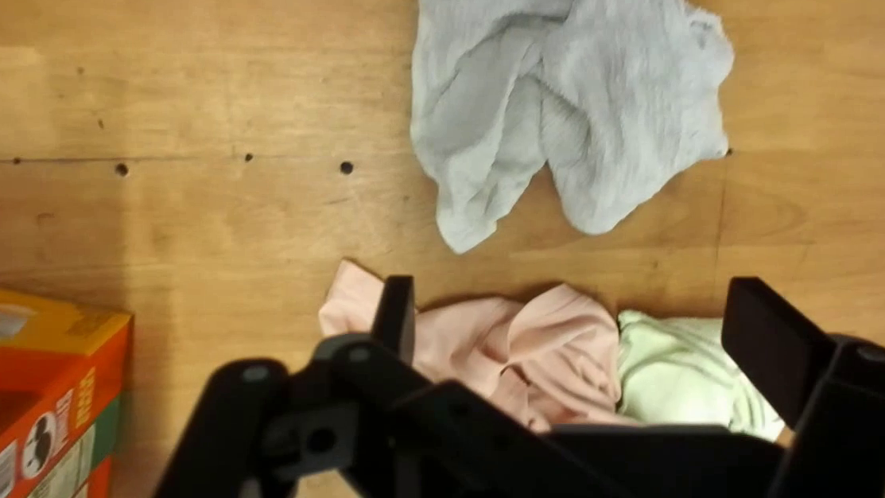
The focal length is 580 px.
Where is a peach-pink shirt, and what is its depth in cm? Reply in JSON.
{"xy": [539, 349], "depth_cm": 43.0}
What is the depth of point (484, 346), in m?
0.43
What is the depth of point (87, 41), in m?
0.39
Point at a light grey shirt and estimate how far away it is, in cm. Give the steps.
Position in the image: (626, 87)
Edges: (411, 137), (734, 51)
Apparent size = √((734 - 411)² + (137 - 51)²) = 334 px
Actual size ≈ 22.1 cm
Depth = focal length × actual size / apparent size = 580 × 22.1 / 334 = 38.4 cm
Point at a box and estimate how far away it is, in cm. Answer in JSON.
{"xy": [39, 380], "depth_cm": 34.5}
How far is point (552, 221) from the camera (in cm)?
44.7
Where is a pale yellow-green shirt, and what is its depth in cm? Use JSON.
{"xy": [678, 380], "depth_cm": 44.0}
